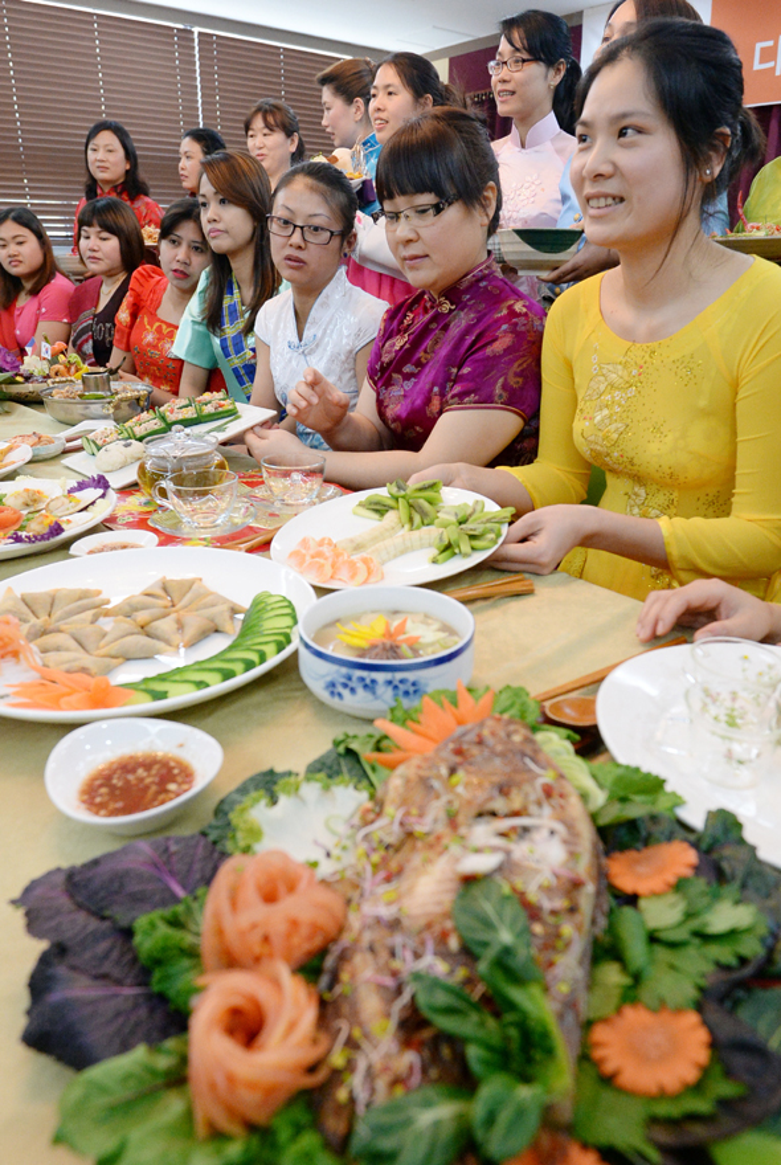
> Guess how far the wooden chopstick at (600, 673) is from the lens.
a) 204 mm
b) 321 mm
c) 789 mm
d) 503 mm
c)
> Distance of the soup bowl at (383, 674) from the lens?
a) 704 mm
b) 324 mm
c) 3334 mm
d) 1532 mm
a)
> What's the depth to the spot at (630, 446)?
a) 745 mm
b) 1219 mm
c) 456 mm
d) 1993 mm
b)
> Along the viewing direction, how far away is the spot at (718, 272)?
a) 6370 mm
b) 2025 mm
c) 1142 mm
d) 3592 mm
c)
